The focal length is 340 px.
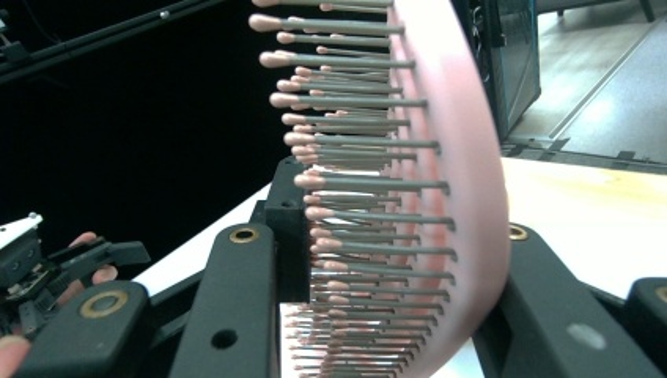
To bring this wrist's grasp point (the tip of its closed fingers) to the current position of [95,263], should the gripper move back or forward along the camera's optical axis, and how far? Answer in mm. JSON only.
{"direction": "forward", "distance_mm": 257}

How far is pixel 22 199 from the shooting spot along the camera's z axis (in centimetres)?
91.5

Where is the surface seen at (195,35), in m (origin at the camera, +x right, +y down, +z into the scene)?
(-0.426, -0.476, 1.057)

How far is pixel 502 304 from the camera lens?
0.06 m

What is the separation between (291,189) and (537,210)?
349 mm

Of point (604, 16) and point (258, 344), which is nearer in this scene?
point (258, 344)

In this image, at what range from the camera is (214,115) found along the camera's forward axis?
45.38 inches

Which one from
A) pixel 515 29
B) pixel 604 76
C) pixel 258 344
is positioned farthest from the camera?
pixel 604 76

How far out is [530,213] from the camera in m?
0.36

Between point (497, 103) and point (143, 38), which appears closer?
point (143, 38)

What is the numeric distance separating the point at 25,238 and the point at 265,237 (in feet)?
1.22

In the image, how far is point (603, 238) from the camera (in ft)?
0.98

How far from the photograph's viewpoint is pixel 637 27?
237.4 cm

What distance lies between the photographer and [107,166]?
101.4 centimetres

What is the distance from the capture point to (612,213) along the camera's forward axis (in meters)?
0.32

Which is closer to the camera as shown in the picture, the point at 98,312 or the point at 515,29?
the point at 98,312

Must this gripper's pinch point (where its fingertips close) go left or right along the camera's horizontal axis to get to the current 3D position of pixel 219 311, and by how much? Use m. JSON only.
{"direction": "left", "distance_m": 0.027}

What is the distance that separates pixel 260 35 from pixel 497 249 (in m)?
1.28

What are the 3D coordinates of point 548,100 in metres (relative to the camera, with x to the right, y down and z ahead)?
(1.240, -0.511, 1.957)

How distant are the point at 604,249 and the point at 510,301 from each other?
30.8 cm

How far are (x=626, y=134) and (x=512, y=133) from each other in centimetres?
46.7

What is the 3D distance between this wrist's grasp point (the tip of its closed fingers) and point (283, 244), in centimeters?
3.5

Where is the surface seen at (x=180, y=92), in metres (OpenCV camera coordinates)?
(-0.482, -0.305, 1.075)

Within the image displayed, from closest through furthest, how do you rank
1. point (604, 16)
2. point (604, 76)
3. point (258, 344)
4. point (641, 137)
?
point (258, 344)
point (641, 137)
point (604, 76)
point (604, 16)

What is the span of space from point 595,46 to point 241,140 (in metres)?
2.56

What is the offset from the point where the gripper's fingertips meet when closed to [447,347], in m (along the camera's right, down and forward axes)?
(0.016, 0.028, -0.039)

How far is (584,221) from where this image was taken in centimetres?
32.3
